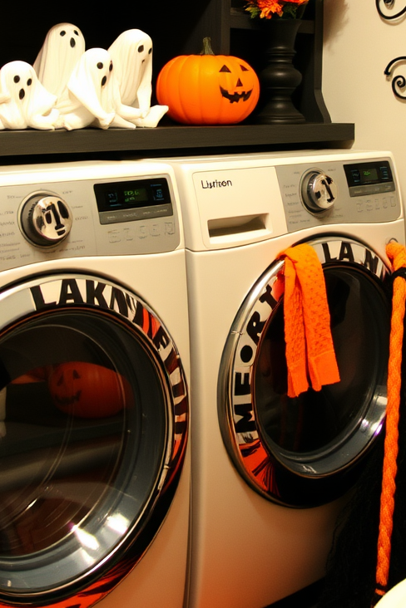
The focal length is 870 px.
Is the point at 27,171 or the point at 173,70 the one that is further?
the point at 173,70

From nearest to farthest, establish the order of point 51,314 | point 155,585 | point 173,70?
point 51,314 < point 155,585 < point 173,70

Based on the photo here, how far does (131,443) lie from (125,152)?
61cm

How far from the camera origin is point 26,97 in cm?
156

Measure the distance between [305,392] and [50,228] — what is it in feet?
2.44

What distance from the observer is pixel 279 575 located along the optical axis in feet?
5.92

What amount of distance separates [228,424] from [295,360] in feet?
0.60

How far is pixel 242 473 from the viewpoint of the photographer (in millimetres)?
1651

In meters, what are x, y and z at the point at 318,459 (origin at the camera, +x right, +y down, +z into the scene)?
(0.24, 0.33, 1.85)

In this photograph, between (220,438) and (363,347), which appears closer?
(220,438)

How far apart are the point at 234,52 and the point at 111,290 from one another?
1.10 meters

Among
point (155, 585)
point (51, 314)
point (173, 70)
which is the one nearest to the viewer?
point (51, 314)

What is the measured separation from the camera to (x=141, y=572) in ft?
5.00

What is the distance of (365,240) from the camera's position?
1.84m

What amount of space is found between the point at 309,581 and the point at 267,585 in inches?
5.3

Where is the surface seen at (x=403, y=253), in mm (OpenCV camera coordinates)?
(438, -111, 1882)

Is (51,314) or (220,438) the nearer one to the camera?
(51,314)

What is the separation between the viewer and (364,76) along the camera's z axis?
2055 mm

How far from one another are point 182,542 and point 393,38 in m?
1.21

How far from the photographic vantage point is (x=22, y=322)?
1.28m

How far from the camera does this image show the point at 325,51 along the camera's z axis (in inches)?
84.5

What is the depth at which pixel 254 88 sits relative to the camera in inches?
73.5

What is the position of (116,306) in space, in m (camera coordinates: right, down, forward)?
(-0.14, 0.00, 1.39)
